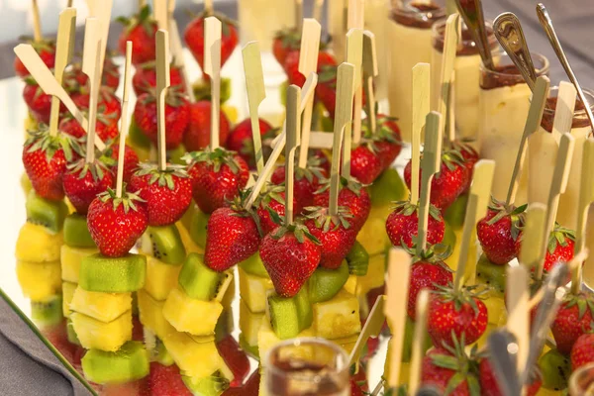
the kiwi slice at <113, 273> depth value = 30.1 inches
the metal spoon at <515, 46> to the bamboo toothpick at <124, 120> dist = 7.7 inches
depth of the glass dessert cup at <504, 119> = 32.5 inches
the glass dessert cup at <504, 119>–the strawberry with green leaves at <117, 222> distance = 8.7 inches
the red strawberry at <428, 274> distance from lens = 27.3 inches
direct distance the red strawberry at <428, 274>–the kiwi slice at <113, 273> = 6.6 inches
